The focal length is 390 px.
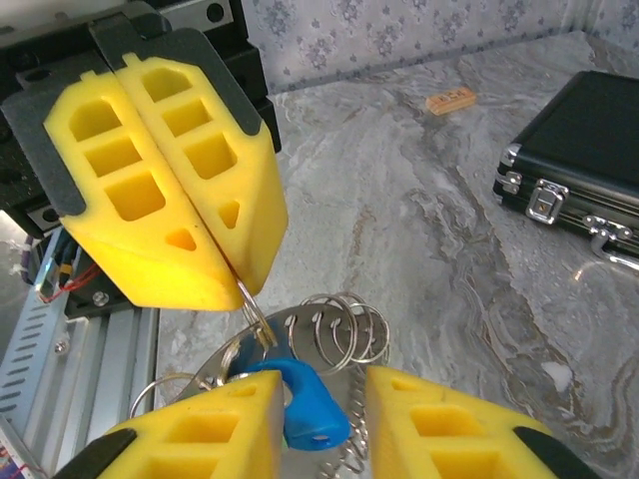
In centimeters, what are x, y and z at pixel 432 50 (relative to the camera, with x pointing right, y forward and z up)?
(19.8, 68.4, 33.5)

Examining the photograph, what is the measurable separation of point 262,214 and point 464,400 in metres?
0.057

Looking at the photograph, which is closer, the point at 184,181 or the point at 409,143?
the point at 184,181

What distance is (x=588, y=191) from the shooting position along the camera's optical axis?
316 millimetres

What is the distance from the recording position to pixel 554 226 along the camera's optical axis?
1.213 ft

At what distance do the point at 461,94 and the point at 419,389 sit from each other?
21.35 inches

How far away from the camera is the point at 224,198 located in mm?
87

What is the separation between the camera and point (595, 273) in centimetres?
32.8

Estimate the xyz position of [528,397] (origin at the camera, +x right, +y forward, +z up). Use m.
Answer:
(0.143, 0.266, -0.109)

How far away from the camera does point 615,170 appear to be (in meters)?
0.315

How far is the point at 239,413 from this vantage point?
7.0 cm

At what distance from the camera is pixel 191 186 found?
0.087m

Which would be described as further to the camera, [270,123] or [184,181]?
[270,123]

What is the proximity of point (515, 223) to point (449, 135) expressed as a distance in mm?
165

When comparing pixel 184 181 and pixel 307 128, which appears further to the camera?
pixel 307 128

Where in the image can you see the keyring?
[339, 324]

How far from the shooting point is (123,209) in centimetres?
8.8

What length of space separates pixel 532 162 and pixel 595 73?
0.188 m

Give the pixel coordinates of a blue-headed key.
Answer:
(312,407)
